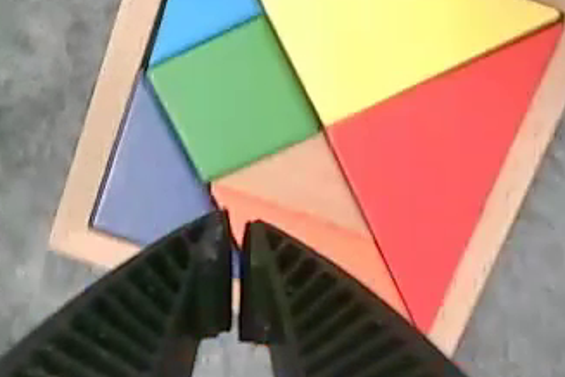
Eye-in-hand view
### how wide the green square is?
1.5 inches

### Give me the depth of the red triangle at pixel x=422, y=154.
8.5 inches

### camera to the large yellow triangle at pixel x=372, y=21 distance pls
8.3 inches

